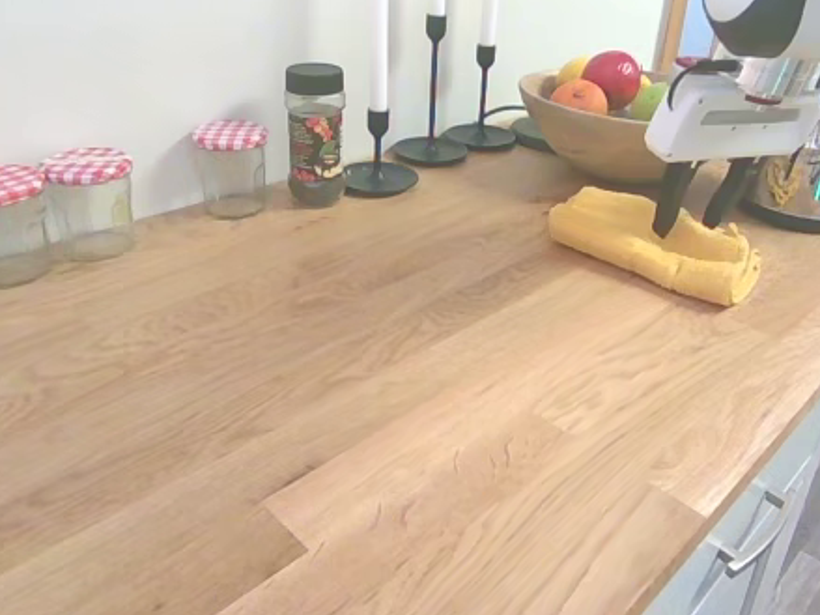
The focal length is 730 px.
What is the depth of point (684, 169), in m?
0.714
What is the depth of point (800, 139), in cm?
75.2
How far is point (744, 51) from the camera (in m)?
0.547
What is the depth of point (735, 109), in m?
0.683
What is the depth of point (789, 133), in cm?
73.9
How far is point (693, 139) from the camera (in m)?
0.676
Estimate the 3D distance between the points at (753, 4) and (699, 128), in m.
0.170
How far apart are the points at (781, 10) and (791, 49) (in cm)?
4.6
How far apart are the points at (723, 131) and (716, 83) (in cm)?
5.3
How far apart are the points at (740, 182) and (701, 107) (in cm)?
14.8
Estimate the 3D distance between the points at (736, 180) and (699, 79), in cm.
15.4
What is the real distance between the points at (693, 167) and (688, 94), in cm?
9.0
